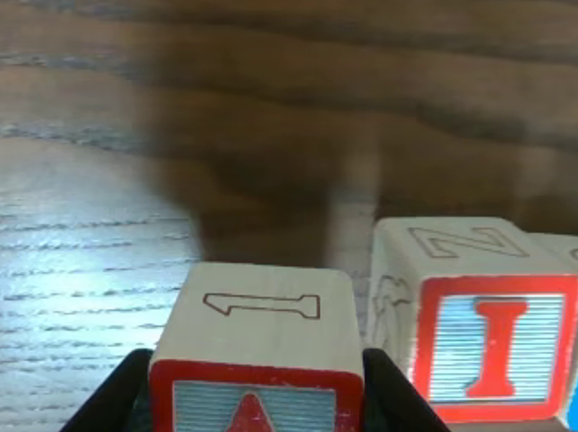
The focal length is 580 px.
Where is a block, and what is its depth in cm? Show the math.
Pixel: (255, 363)
Endpoints: (150, 378), (361, 378)
Span in pixels = 361 - 150 = 211 px
True span ≈ 2.9 cm
Distance from the camera = focal length · true span / span in pixels = 580 · 2.9 / 211 = 8.0 cm
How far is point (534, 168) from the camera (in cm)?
12.6
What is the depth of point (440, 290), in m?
0.099
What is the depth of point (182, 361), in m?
0.078
